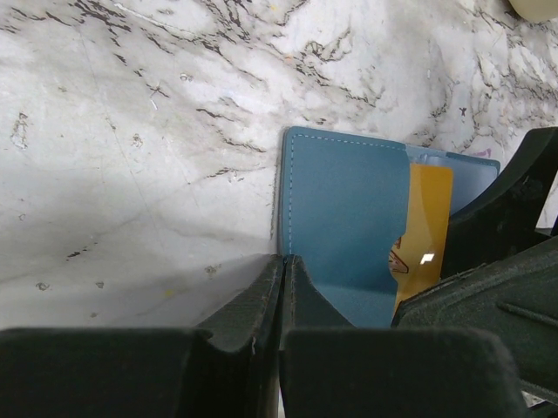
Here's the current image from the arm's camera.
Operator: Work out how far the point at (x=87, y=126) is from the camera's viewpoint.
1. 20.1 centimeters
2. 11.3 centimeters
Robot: 2
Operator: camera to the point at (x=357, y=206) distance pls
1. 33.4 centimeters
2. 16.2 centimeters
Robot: 2
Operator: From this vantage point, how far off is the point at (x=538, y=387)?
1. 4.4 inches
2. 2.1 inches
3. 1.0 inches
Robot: 1
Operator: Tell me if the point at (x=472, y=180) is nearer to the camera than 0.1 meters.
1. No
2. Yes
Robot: 1
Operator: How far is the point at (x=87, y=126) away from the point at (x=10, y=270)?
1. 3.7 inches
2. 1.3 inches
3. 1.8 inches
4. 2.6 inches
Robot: 3
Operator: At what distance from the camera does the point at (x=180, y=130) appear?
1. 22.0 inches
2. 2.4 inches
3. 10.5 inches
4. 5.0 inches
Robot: 4
